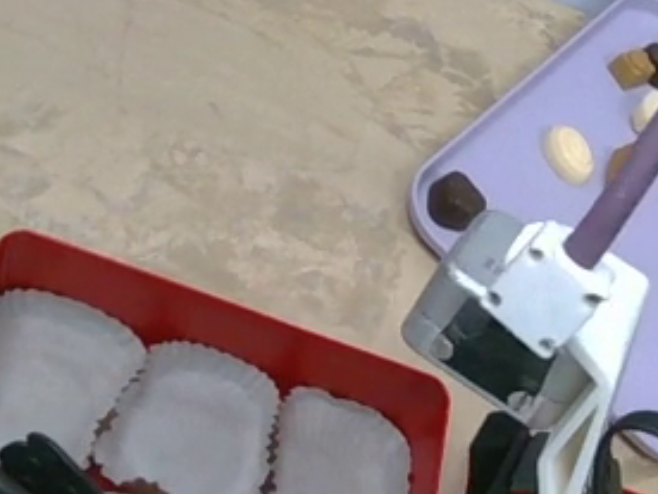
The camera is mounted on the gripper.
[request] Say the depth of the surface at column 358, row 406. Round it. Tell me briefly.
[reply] 47 centimetres, roughly.
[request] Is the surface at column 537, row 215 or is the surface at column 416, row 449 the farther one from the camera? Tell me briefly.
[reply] The surface at column 537, row 215, it's more distant.
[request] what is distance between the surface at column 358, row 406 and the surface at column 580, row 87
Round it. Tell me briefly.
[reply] About 30 centimetres.
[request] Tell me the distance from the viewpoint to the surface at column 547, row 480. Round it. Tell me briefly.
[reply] Roughly 22 centimetres from the viewpoint.
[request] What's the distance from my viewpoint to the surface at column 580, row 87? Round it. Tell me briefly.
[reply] Looks like 66 centimetres.
